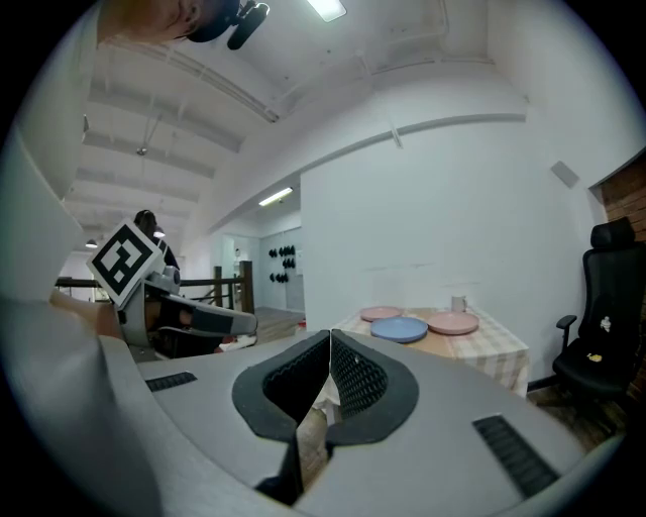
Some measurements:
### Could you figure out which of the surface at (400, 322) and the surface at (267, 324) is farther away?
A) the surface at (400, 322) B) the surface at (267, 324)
B)

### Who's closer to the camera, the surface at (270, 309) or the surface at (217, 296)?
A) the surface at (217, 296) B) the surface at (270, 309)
A)

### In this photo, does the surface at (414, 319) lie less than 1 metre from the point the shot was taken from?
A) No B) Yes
B)

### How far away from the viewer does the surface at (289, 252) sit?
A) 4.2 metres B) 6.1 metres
A)

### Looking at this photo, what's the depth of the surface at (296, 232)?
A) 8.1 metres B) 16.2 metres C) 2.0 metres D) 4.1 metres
D)

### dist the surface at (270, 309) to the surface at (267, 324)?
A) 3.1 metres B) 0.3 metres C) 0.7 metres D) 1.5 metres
D)

